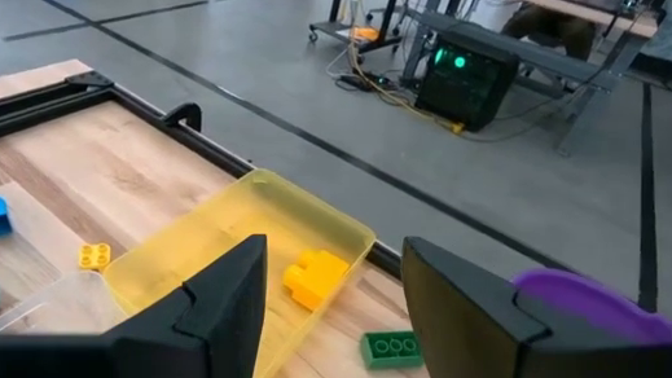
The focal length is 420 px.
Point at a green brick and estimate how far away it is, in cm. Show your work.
Location: (391, 347)
Edge pixels: (391, 332), (393, 368)
Apparent size = sqrt((393 - 391)**2 + (368 - 332)**2) = 36 px
True size ~ 3.6 cm
Distance = focal length * true size / apparent size = 420 * 3.6 / 36 = 42.0 cm
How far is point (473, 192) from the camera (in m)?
2.275
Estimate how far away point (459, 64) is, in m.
2.700
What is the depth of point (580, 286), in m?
0.402
